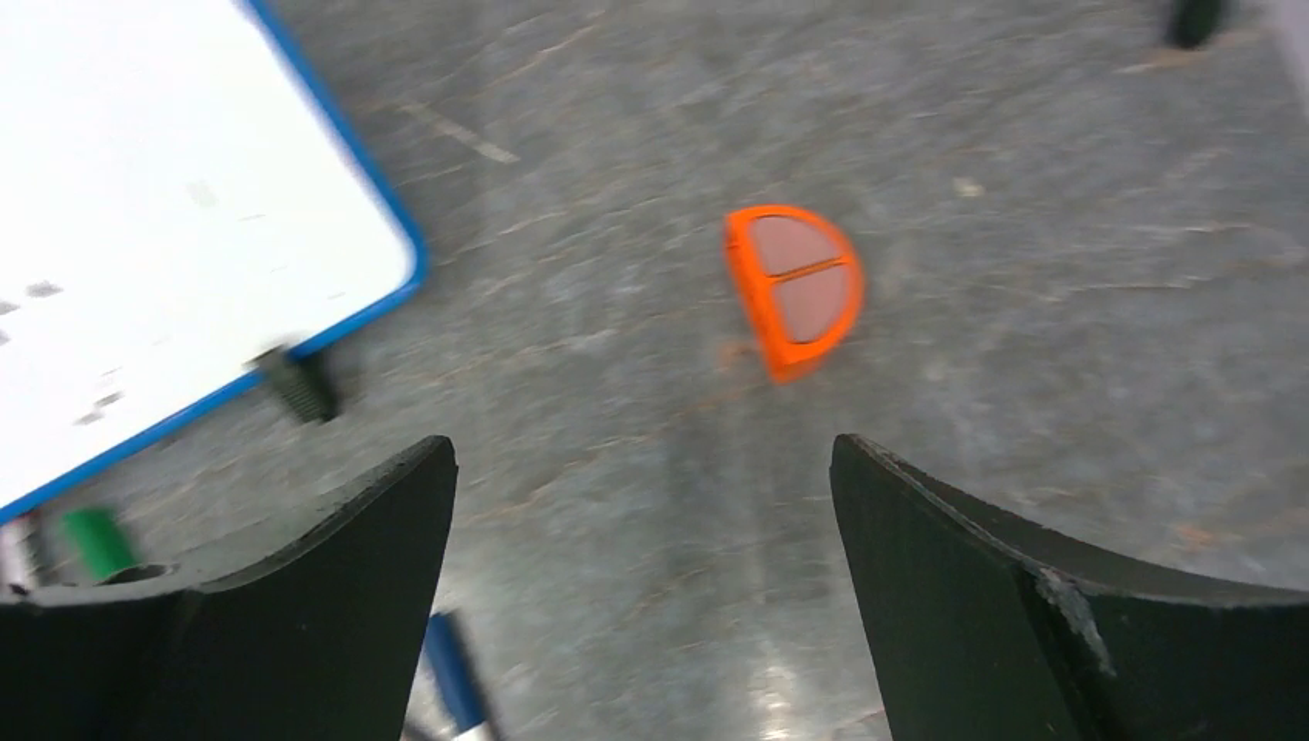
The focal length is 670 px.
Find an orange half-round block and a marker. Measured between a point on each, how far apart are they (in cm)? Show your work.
Orange half-round block: pixel (792, 263), depth ≈ 24.6 cm
Marker: pixel (456, 687), depth ≈ 23.6 cm
Offset in the image plane ≈ 19.6 cm
Depth offset = 24.6 - 23.6 = 1.0 cm
Straight-line distance = √(offset in the image plane² + depth offset²) = √(19.6² + 1.0²) = 19.6 cm
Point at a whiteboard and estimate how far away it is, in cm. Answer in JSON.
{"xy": [210, 243], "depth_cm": 23.4}
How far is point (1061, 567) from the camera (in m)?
0.08
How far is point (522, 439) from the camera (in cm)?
26.8
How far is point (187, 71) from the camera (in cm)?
21.1
